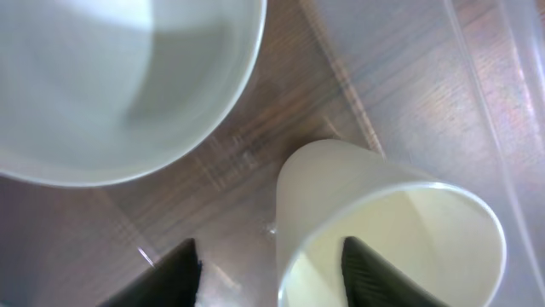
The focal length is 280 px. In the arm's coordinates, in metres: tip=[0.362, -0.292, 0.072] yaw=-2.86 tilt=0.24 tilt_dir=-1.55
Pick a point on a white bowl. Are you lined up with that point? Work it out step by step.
White bowl: at (125, 71)
Going straight down, the gripper lands at: (264, 180)
Gap right in the image: about -0.065 m
Gap up in the image: about 0.063 m
Image right, in the arm's axes = (cos(yaw), sin(yaw)) = (cos(-2.86), sin(-2.86)) = (-0.961, -0.278)
Image up, in the arm's axes = (-sin(yaw), cos(yaw)) = (0.278, -0.961)
Move = gap right * image right + gap up * image up = -0.065 * (-0.961, -0.278) + 0.063 * (0.278, -0.961) = (0.080, -0.042) m
Target = tip + move = (0.362, -0.292) + (0.080, -0.042) = (0.442, -0.334) m
Length of the move = sqrt(0.080^2 + (-0.042)^2) = 0.090 m
Lined up (within 0.02 m)? 0.090 >= 0.02, so no
